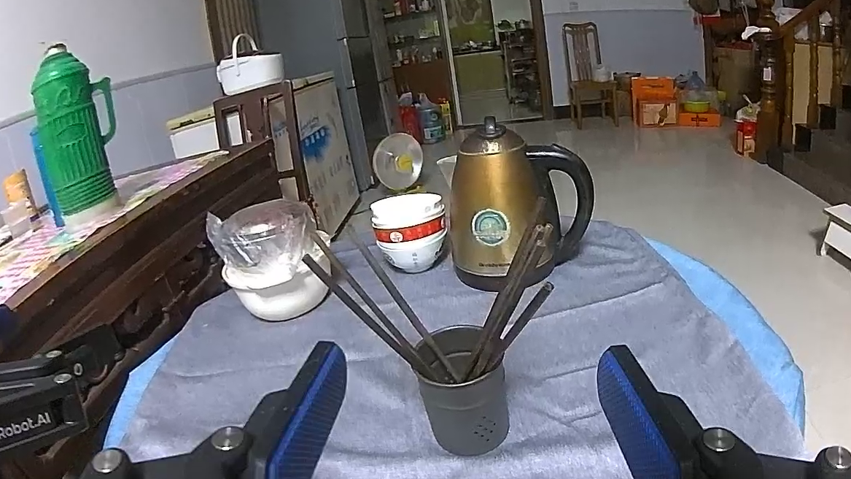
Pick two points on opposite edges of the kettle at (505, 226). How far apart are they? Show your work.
True size ≈ 22.3 cm
Edge pixels: (479, 288), (541, 145)
Size in the image = sqrt((541 - 479)^2 + (288 - 145)^2) = 156 px
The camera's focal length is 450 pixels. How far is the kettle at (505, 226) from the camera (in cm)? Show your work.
Depth = focal length * true size / size in the image = 450 * 22.3 / 156 = 64.3 cm
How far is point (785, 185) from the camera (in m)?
2.324
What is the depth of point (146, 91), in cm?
168.2
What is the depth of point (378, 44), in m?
3.704
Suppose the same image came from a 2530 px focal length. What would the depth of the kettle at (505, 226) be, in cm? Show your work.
Depth = focal length * true size / size in the image = 2530 * 22.3 / 156 = 361.7 cm
